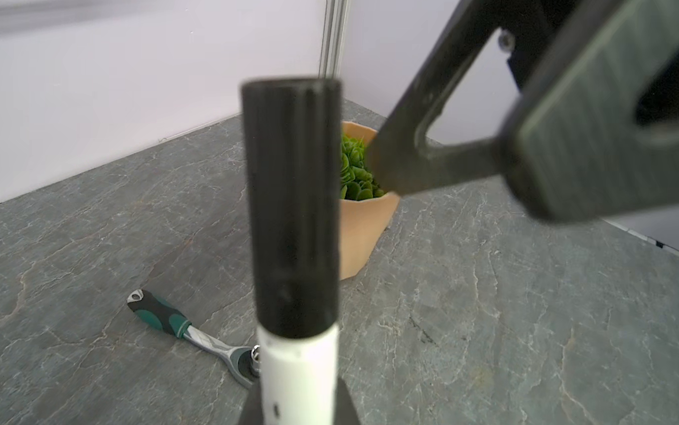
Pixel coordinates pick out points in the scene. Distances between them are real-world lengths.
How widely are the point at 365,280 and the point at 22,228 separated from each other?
40.6 centimetres

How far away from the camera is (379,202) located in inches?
11.65

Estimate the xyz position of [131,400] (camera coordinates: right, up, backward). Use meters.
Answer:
(-0.167, -0.141, -0.249)

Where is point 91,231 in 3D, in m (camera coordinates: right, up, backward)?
(-0.294, -0.022, -0.359)

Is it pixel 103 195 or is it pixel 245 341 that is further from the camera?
pixel 103 195

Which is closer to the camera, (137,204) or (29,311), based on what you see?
(29,311)

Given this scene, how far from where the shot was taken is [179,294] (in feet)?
1.066

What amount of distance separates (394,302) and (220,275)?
7.38 inches

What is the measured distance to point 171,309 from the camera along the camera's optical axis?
0.294 m

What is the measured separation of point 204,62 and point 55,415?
0.500 metres

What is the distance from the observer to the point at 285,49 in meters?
0.685

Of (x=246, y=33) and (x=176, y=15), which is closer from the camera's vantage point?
(x=176, y=15)

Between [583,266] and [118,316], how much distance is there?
53.3 centimetres

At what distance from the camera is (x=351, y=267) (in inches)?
14.18

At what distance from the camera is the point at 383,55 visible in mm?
723

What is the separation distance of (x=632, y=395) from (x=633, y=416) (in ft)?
0.069

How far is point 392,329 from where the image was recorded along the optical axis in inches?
13.62

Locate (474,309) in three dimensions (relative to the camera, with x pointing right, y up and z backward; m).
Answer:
(0.138, -0.096, -0.383)

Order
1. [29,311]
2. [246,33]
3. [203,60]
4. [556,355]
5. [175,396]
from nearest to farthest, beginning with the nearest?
[175,396], [29,311], [556,355], [203,60], [246,33]

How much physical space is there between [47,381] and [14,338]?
2.28 inches

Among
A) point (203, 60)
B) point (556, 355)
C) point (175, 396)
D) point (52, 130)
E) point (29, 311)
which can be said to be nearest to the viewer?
point (175, 396)

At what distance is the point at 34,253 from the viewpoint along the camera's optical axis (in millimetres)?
324

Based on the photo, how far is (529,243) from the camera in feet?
1.569
